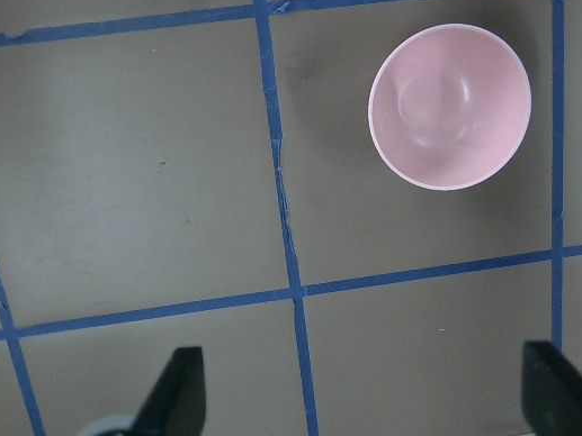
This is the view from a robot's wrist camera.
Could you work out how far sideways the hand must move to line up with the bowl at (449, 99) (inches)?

Right: 3.5 inches

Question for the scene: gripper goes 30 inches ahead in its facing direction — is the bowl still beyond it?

No

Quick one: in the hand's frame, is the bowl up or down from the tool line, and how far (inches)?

Up: 3.4 inches

